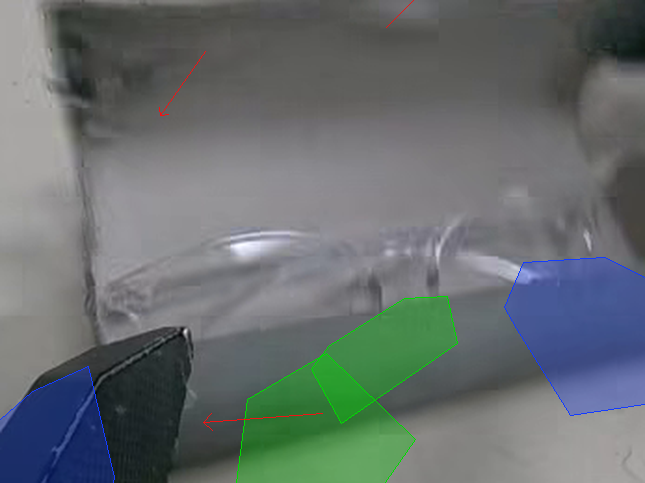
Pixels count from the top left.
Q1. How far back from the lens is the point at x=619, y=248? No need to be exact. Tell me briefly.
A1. It's about 21 centimeters away.

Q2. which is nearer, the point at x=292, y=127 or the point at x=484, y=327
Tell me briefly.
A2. The point at x=484, y=327, by the look of it.

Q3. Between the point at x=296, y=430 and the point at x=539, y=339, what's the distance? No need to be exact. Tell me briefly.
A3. roughly 6 centimeters

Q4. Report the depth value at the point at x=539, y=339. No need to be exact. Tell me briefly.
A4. 16 centimeters from the camera.

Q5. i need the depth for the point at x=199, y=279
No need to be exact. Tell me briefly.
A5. The camera is 18 centimeters from the point at x=199, y=279.

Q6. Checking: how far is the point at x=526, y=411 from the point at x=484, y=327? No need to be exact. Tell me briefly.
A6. Roughly 3 centimeters.

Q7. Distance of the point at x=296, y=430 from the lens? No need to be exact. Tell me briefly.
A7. 16 centimeters from the camera.

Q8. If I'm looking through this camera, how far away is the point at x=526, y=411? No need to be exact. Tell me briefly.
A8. Roughly 17 centimeters from the viewpoint.

